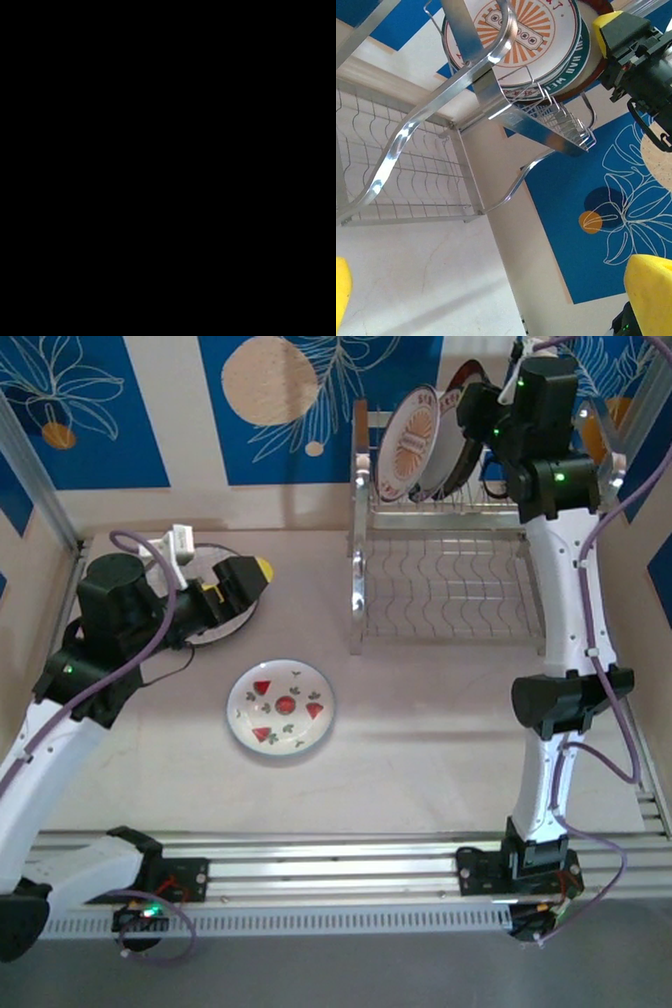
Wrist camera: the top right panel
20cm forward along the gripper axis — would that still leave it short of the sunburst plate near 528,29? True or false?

true

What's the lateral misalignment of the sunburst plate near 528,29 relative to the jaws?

56mm to the right

